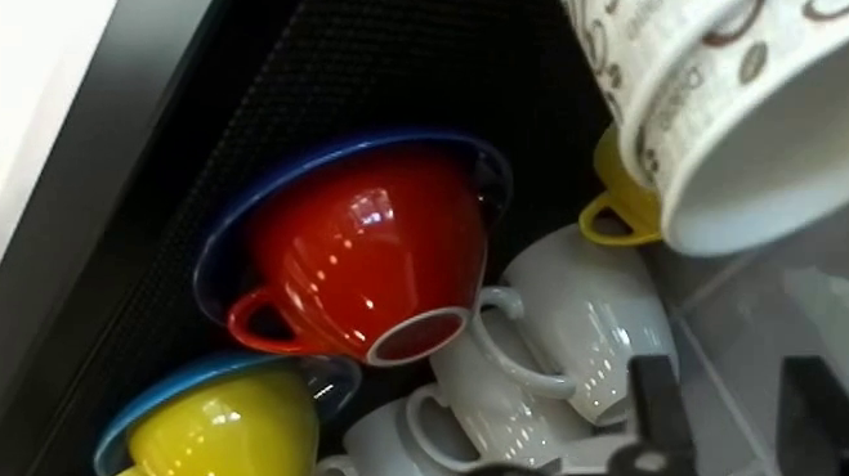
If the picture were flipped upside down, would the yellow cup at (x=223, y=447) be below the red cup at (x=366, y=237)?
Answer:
no
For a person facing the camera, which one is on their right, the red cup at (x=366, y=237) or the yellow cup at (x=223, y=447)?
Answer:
the yellow cup
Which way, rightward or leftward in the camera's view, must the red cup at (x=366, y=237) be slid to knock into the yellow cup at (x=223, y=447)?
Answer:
leftward
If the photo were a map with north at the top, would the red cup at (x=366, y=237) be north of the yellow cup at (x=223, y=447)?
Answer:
yes
